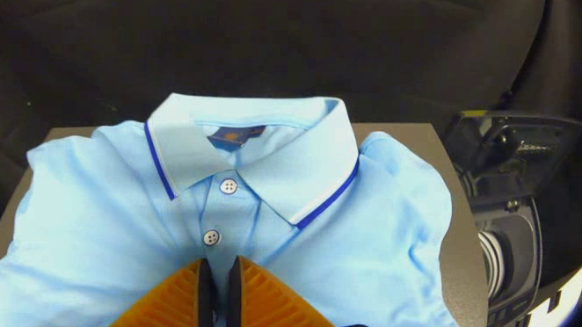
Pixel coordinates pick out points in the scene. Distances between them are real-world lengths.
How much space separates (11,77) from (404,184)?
89.9 cm

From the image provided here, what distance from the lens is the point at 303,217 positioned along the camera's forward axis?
166mm

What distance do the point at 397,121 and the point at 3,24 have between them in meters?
1.138

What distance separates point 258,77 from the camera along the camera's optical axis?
0.658m

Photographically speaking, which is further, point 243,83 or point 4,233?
point 243,83

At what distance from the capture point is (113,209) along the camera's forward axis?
0.498 feet

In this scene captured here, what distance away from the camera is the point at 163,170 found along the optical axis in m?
0.175

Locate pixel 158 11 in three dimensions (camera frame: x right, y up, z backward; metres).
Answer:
(-0.253, 0.359, -0.466)

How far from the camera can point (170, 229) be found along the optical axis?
0.157 meters

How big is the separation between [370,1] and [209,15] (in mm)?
359

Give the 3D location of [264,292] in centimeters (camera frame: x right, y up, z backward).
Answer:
(-0.8, -6.2, -11.1)

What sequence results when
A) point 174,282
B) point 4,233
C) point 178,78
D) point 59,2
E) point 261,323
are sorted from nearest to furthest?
point 261,323
point 174,282
point 4,233
point 59,2
point 178,78

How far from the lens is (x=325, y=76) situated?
27.02 inches

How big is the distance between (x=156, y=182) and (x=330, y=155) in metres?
0.115

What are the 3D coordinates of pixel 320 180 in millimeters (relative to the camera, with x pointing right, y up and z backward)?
(19, -12, -180)

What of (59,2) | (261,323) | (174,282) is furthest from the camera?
(59,2)

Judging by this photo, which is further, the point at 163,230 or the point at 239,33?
the point at 239,33

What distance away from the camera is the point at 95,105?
2.055 ft

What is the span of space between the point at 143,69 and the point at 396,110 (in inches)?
27.78

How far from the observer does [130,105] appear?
65.5 centimetres

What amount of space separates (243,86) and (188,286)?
63.0 cm

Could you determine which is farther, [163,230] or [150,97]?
[150,97]

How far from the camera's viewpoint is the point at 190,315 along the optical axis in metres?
0.087
